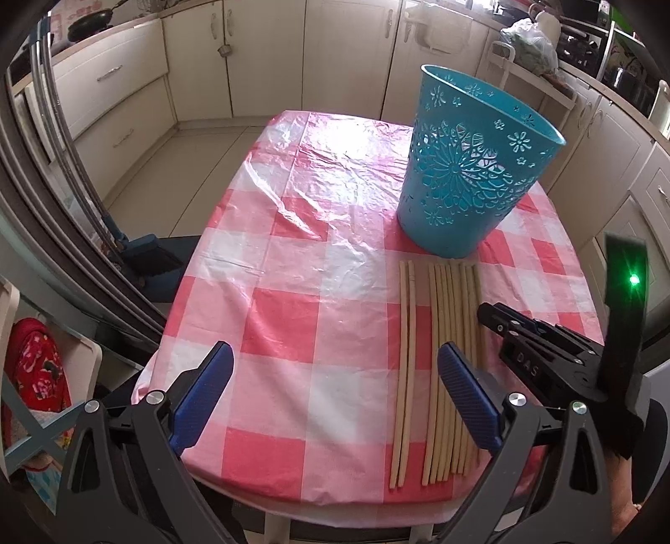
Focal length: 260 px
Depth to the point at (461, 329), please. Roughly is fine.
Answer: The depth is 20 cm.
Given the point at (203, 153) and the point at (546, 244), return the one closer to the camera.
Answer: The point at (546, 244) is closer.
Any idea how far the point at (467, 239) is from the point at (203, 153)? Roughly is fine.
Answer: The distance is about 121 cm.
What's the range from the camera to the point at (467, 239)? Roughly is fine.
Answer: The camera is 21 cm from the point at (467, 239).
